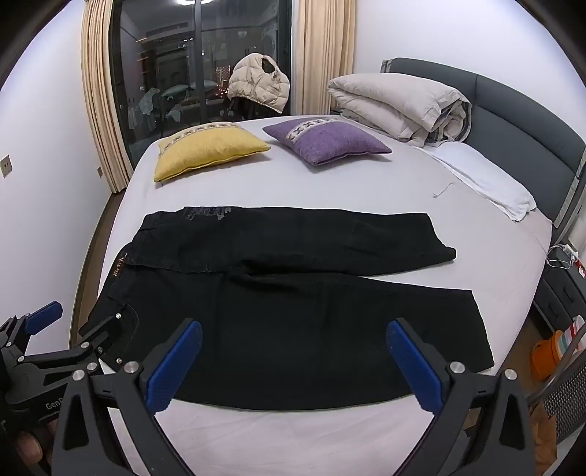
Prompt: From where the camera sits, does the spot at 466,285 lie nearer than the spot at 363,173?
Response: Yes

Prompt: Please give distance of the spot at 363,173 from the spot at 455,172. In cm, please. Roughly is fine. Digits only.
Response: 64

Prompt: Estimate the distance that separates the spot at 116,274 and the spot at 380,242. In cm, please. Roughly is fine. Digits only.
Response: 62

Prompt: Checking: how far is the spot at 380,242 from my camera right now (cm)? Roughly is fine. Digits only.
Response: 50

